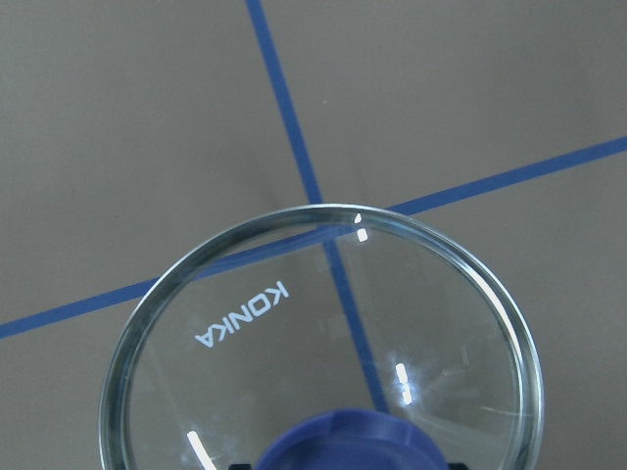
quick q: the point at (41, 81) under 6 inches from the cam? (yes/no) Answer: no
Estimate the camera's range to the point at (221, 271). I need it in inches. Answer: 12.6 inches
Is the separation between the point at (362, 314) and the camera under 6.7 inches? (yes/no) Answer: no
What's the range from the camera to the point at (86, 455)? I need it in inches. Answer: 13.5 inches
